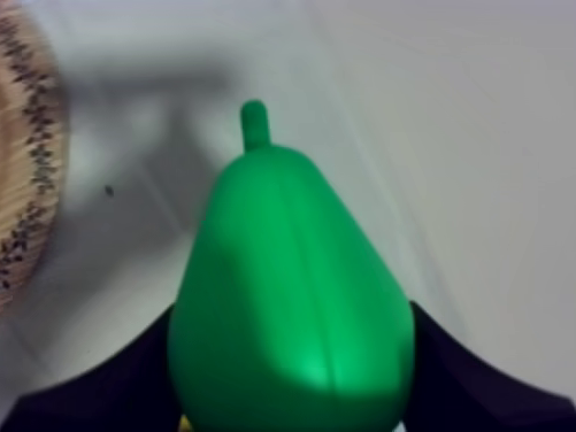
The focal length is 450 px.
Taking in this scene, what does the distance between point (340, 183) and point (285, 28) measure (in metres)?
0.156

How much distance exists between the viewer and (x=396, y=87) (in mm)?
391

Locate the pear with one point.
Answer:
[291,287]

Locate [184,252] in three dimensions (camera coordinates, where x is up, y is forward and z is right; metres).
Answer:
(-0.029, 0.359, -0.085)

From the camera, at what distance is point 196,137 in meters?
0.359

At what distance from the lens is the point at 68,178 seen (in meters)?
0.314

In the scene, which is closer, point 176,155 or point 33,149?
point 33,149

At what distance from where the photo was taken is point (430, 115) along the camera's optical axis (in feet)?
1.247

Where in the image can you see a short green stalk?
(254, 120)

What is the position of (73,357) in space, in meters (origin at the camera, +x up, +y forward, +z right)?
(-0.114, 0.319, -0.175)

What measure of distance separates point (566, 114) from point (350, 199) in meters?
0.216

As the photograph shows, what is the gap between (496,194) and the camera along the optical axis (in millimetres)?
373

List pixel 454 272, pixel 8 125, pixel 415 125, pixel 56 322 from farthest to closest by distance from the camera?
pixel 454 272
pixel 415 125
pixel 56 322
pixel 8 125

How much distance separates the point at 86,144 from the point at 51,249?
0.086 meters

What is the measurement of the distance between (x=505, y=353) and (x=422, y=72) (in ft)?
1.135

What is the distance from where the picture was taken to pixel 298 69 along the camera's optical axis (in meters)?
0.397

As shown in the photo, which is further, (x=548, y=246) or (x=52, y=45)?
(x=548, y=246)

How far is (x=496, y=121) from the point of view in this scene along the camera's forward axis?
0.334m

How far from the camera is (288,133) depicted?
0.395m
